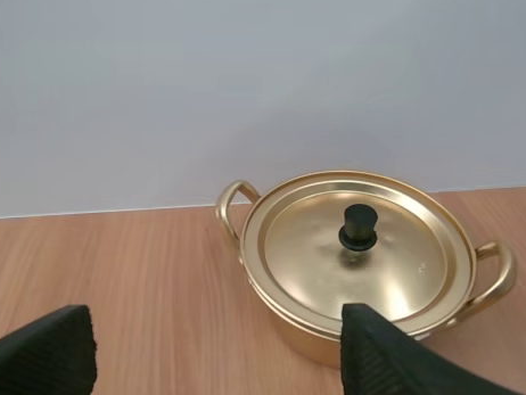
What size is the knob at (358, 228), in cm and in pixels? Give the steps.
Physical size ≈ 3.4 cm
Edges: (358, 204), (358, 252)
Apparent size = 252 − 204 = 48 px
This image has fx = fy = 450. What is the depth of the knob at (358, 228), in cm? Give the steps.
Depth = focal length × physical size ÷ apparent size = 450 × 3.4 ÷ 48 = 31.9 cm
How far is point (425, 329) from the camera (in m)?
0.27
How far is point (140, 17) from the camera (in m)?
0.34
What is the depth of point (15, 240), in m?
0.44
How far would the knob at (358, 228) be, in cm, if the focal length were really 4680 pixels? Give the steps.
Depth = focal length × physical size ÷ apparent size = 4680 × 3.4 ÷ 48 = 331.5 cm
